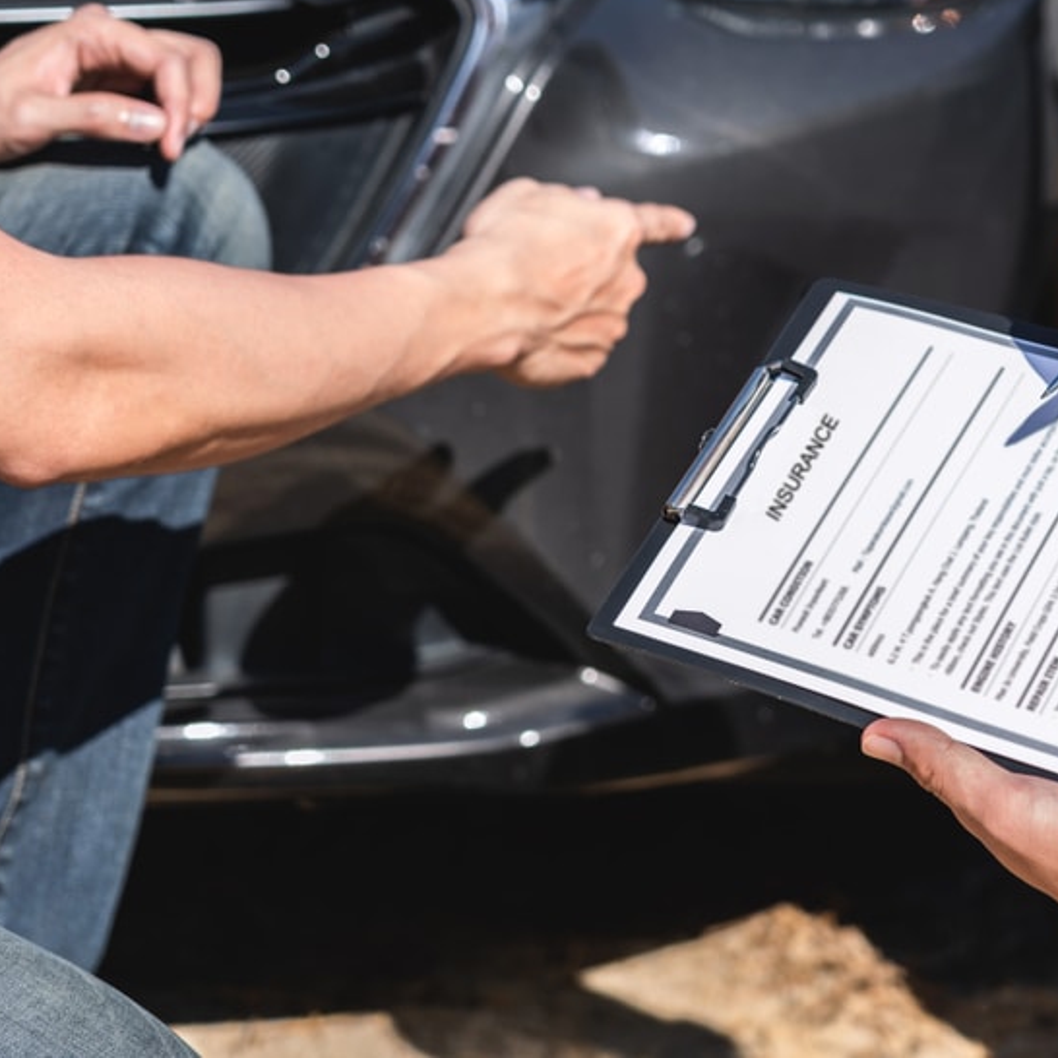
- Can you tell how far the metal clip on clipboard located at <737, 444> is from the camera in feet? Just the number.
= 4.1
